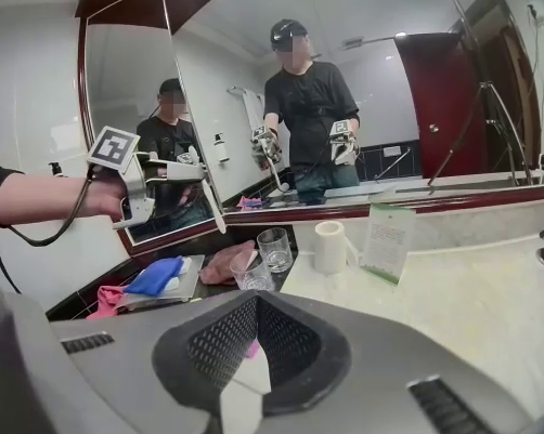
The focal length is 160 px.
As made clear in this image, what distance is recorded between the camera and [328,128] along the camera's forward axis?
31.97 inches

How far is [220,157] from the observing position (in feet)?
2.853

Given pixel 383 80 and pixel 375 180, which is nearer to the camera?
pixel 383 80

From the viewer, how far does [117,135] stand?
16.8 centimetres

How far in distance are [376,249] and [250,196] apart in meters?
0.993

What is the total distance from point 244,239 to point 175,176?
13.19 inches

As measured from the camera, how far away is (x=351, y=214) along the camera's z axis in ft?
1.150

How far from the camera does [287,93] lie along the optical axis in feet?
2.600

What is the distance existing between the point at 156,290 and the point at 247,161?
1.035 meters

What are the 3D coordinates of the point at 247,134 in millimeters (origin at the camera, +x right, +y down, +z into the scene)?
(-185, -643, 1173)

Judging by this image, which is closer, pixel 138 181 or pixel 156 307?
pixel 138 181

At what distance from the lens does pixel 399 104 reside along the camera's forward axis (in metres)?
1.536

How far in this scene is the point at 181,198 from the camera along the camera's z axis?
0.288 metres

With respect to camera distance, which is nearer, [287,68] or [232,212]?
[232,212]

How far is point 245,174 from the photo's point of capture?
114.2cm

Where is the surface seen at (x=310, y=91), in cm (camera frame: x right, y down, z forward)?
(22.2, -68.7, 75.0)

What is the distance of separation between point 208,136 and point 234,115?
367 mm
